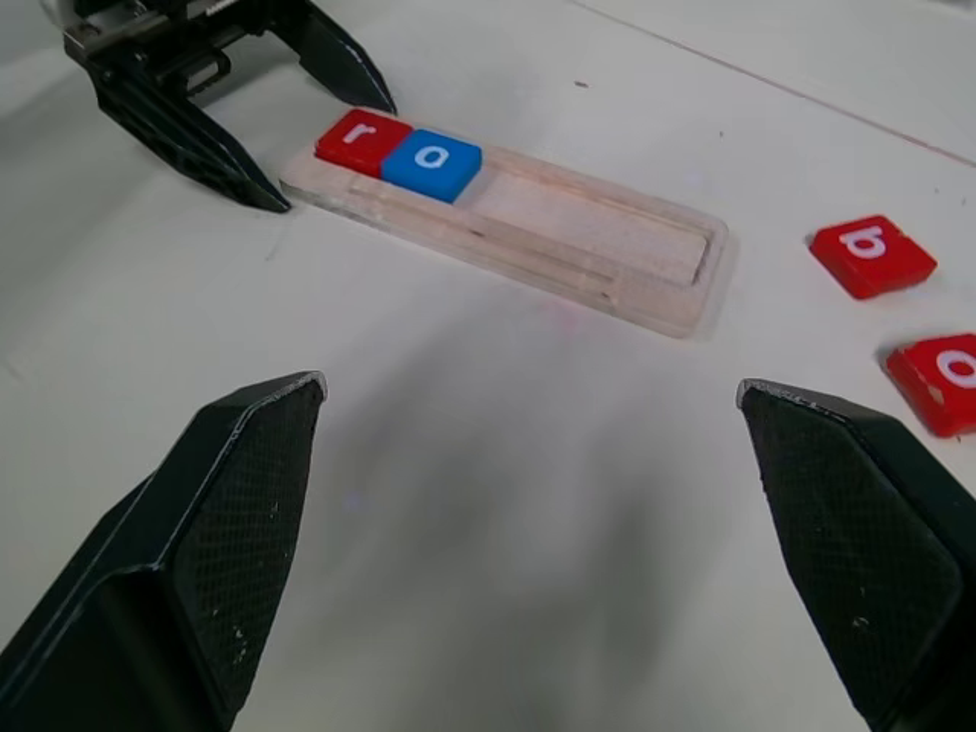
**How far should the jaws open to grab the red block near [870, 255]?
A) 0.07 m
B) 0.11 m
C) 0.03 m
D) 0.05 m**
C) 0.03 m

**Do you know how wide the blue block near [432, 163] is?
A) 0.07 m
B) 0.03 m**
B) 0.03 m

